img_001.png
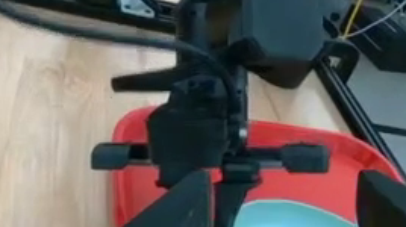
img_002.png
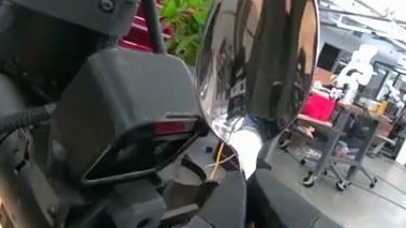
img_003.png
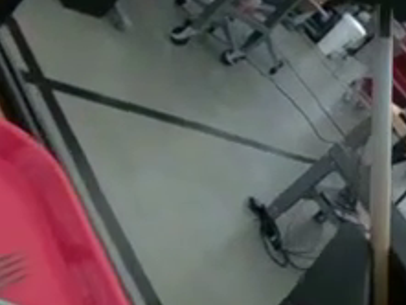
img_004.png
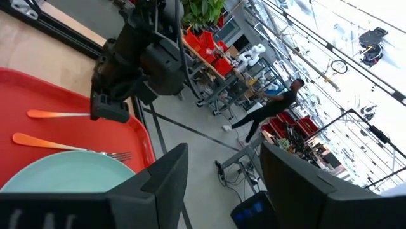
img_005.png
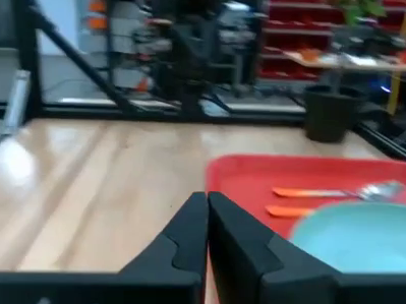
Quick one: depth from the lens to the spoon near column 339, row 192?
It's roughly 18.6 in from the lens.
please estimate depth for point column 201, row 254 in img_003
92.3 in, roughly.
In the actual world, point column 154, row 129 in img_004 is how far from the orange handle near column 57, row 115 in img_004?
It's about 76.3 in.
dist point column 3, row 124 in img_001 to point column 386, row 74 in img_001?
Around 116.7 in, point to point.
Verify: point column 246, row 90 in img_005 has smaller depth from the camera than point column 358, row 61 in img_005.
No.
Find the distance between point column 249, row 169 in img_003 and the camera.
About 126.7 in.
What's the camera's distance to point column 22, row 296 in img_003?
Roughly 16.2 in.
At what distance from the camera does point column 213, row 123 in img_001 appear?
Looks like 11.8 in.
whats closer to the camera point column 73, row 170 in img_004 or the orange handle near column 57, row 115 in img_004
Closer: point column 73, row 170 in img_004
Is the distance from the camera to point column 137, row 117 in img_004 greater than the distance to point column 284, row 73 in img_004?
No.
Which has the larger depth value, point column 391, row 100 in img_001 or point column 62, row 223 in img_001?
Point column 391, row 100 in img_001 is further away.
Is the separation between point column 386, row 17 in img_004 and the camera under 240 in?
Yes.
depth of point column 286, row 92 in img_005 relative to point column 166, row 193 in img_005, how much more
That's about 169.4 in.
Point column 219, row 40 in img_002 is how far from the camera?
About 4.5 in.
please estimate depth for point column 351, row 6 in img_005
About 22.8 in from the camera.
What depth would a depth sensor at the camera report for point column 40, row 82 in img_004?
Roughly 15.2 in.
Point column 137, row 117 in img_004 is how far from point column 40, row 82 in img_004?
approx 9.8 in
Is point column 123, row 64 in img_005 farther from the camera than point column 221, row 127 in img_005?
Yes.
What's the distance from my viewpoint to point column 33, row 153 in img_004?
Point column 33, row 153 in img_004 sits about 12.6 in away.
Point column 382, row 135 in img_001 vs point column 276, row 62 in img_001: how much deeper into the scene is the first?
The gap is 84.8 in.
